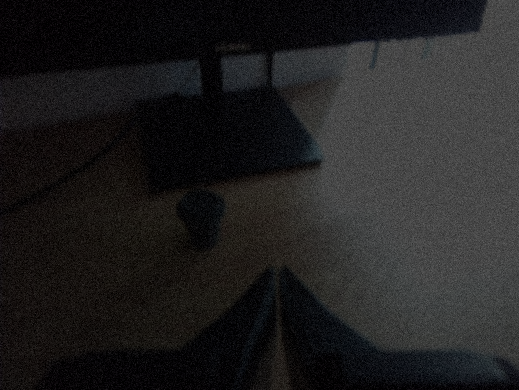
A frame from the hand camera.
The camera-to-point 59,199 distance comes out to 33.8 centimeters.
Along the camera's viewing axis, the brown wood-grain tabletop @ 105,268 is 27.9 centimeters out.
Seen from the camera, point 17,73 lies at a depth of 28.5 centimeters.
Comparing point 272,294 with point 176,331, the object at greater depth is point 176,331.
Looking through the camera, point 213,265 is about 28.3 centimeters away.
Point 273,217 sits 32.5 centimeters from the camera.
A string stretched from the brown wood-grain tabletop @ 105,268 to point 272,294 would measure 20.6 centimeters.
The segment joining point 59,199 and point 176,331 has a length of 18.2 centimeters.
